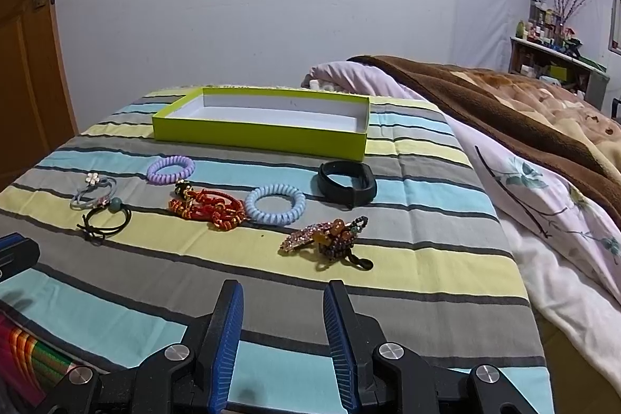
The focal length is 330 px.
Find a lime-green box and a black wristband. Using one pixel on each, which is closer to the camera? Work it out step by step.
Lime-green box: at (240, 110), depth ~ 50.4 cm
Black wristband: at (349, 196), depth ~ 28.7 cm
Comparison: 28.7 < 50.4
Answer: black wristband
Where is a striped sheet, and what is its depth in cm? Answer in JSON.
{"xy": [442, 289], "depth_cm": 20.6}
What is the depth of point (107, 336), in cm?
17.5
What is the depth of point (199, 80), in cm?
138.6
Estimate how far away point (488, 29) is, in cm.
163.3
